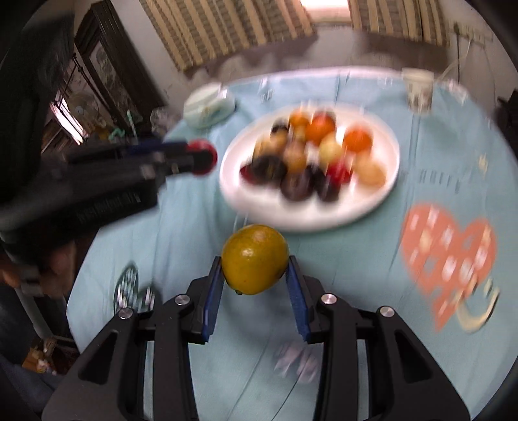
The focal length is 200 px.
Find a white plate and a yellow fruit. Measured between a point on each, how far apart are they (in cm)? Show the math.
White plate: at (263, 205), depth ≈ 25.1 cm
Yellow fruit: at (254, 256), depth ≈ 10.1 cm
Difference in the image plane ≈ 3.2 cm
Depth difference = 25.1 - 10.1 = 15.0 cm
Total distance = √(difference in the image plane² + depth difference²) = √(3.2² + 15.0²) = 15.3 cm
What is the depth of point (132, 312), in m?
0.061
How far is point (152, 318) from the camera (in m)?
0.064
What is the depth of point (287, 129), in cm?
30.8
